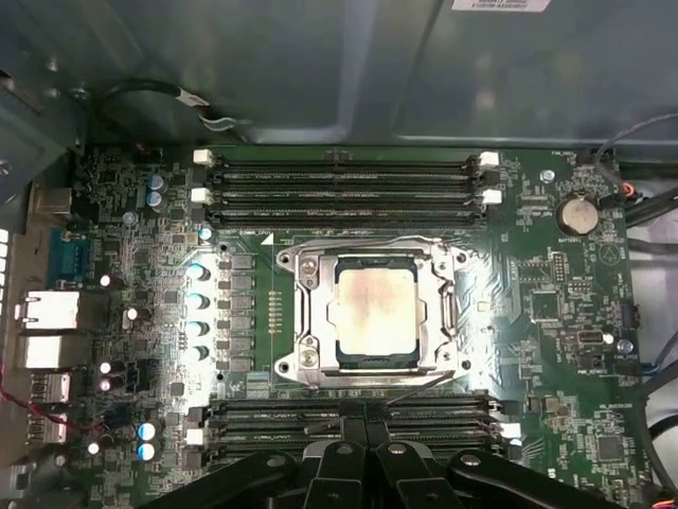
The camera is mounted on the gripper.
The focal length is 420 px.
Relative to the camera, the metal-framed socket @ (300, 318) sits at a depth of 21.7 centimeters.
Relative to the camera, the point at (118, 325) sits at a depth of 21.6 centimeters.
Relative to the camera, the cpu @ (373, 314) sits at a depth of 21.5 centimeters.
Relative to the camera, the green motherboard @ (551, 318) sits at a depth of 22.7 centimeters.
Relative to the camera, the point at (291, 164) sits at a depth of 23.0 centimeters.
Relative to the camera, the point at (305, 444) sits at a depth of 20.9 centimeters.
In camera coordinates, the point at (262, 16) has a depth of 14.2 centimeters.
